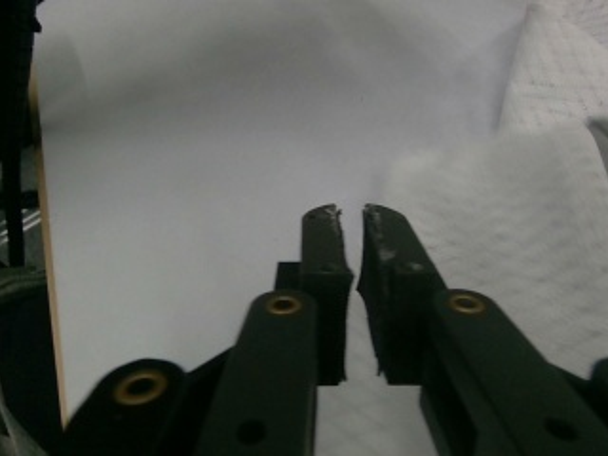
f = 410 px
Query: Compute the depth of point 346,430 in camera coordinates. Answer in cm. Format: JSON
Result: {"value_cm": 14.4}
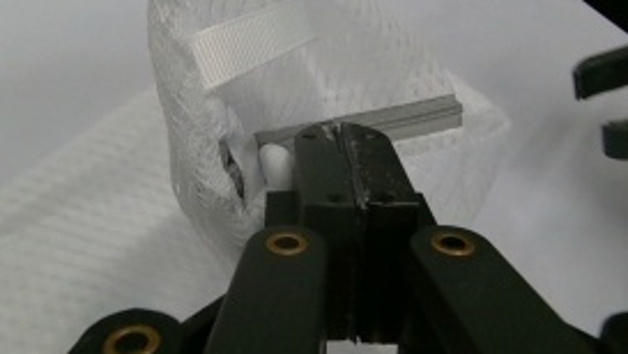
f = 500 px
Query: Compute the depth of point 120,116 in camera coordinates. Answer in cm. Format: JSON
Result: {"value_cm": 23.2}
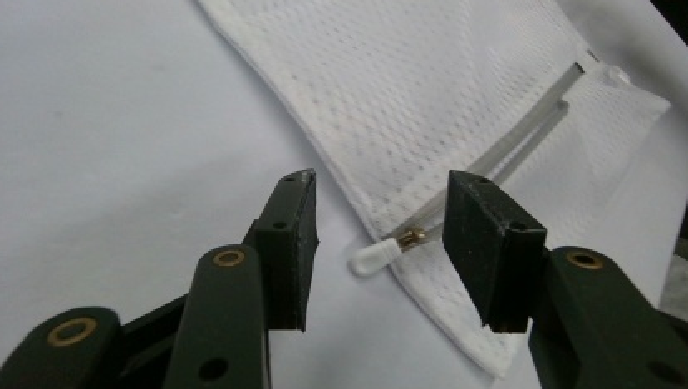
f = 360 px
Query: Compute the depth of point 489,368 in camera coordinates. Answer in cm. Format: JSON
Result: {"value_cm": 16.0}
